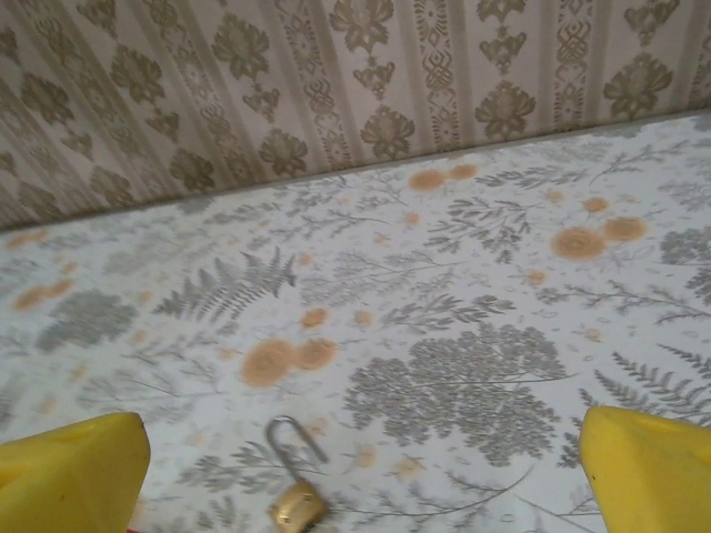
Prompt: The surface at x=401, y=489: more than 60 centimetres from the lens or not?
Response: No.

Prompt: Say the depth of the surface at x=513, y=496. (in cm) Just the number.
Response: 24.9

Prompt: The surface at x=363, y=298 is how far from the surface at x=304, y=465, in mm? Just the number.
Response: 149

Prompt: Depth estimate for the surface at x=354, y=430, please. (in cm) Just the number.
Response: 30.2

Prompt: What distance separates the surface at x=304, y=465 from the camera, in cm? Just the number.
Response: 29.3

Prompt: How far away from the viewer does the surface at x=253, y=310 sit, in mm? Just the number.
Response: 411

